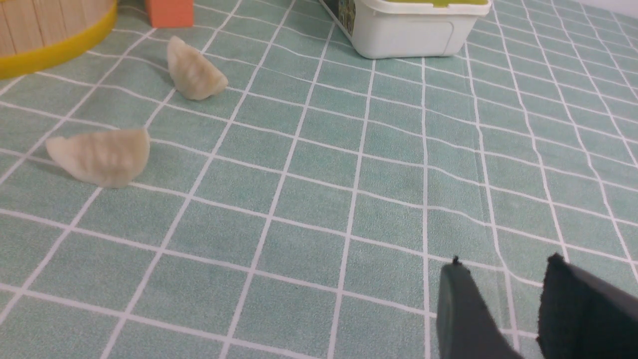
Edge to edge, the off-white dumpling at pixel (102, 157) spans 3.1 centimetres.
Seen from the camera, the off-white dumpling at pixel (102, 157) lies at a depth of 25.8 centimetres.
